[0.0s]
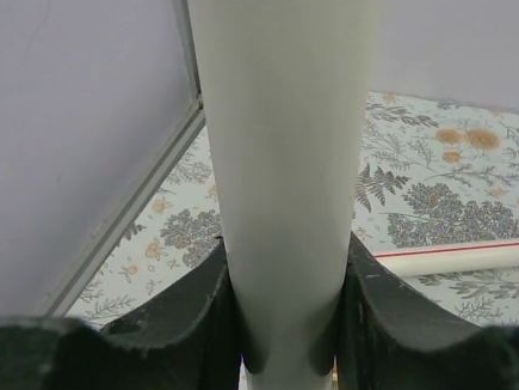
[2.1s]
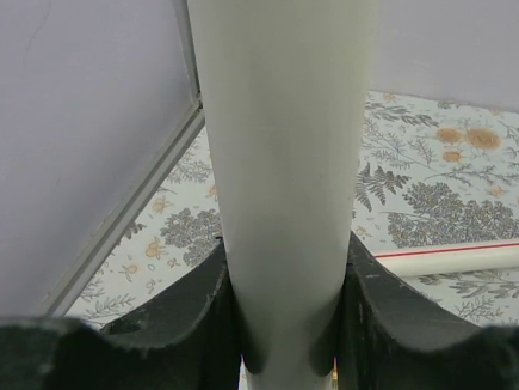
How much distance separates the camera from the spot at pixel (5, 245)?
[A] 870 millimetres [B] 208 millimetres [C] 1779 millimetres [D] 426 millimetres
D
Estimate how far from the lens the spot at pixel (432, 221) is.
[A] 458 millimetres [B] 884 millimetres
A
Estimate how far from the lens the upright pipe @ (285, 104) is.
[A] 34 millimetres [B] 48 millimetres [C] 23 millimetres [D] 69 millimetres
D
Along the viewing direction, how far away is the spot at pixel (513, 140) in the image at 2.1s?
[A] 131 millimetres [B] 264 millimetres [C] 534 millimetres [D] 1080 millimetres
C
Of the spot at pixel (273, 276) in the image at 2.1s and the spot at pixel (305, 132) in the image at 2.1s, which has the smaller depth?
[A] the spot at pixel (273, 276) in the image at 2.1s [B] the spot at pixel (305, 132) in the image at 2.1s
B
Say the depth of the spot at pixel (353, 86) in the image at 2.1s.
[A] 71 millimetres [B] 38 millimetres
A
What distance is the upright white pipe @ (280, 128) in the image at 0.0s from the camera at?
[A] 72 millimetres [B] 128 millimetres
A
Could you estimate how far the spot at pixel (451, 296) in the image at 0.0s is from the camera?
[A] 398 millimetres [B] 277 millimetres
A
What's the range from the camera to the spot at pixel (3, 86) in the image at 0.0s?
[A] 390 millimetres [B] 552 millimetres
A
